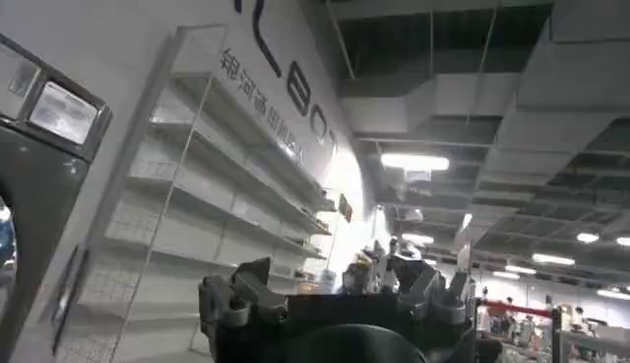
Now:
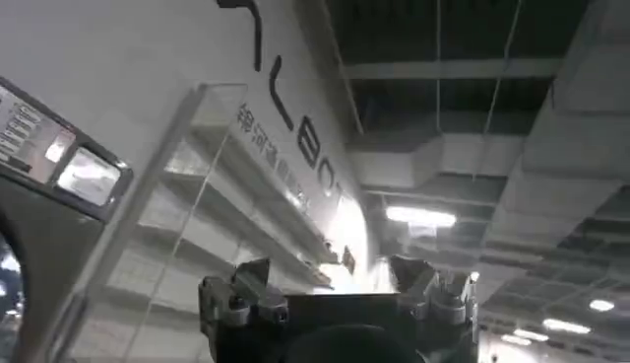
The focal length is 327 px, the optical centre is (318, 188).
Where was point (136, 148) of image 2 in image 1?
[120, 98]
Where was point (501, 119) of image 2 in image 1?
[496, 56]
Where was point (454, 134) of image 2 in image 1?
[448, 74]
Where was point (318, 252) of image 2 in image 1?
[314, 199]
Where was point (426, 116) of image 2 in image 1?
[420, 57]
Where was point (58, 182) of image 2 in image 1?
[30, 118]
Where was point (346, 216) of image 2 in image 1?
[341, 164]
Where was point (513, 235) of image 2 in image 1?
[506, 175]
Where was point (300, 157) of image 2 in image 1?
[291, 104]
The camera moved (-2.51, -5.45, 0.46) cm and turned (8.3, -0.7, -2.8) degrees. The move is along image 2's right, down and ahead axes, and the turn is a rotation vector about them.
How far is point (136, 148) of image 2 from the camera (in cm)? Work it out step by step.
Match in image 1: (120, 98)
Lens distortion: small
Corrected for the turn = (120, 98) rotated by (-8.3, 0.7, 2.8) degrees = (135, 139)
Disparity in y = 139 - 148 = -9 px, too small to triangulate
Estimated depth: about 175.5 cm
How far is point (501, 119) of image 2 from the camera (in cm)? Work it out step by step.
Match in image 1: (496, 56)
Lens distortion: small
Corrected for the turn = (496, 56) rotated by (-8.3, 0.7, 2.8) degrees = (498, 116)
Disparity in x = 498 - 501 = -3 px, too small to triangulate
Estimated depth: about 451.9 cm
